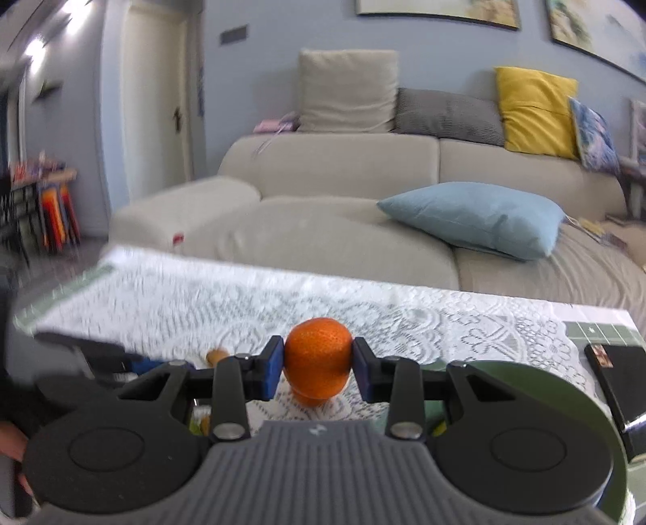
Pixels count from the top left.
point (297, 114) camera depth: 1.29 m.
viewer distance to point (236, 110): 1.41 m.
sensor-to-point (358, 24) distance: 1.06 m.
